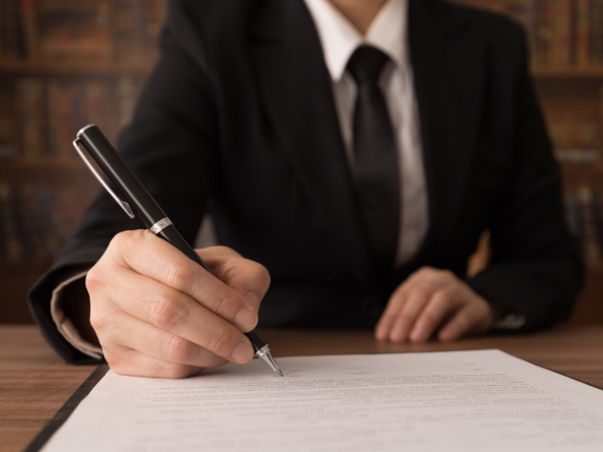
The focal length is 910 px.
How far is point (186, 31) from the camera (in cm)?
55.6
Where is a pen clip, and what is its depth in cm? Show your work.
Location: (100, 177)
Edge pixels: (74, 139), (132, 218)
Apparent span = sqrt((132 - 74)^2 + (218 - 139)^2) = 98 px
Actual span: about 3.9 cm
Depth = focal length * actual span / apparent span = 910 * 3.9 / 98 = 36.2 cm
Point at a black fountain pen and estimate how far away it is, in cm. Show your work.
Location: (145, 208)
Edge pixels: (80, 130), (280, 375)
Apparent span = sqrt((280 - 80)^2 + (375 - 130)^2) = 316 px
Actual span: about 12.6 cm
Depth = focal length * actual span / apparent span = 910 * 12.6 / 316 = 36.3 cm
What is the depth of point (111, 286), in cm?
35.4
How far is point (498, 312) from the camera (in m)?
0.539
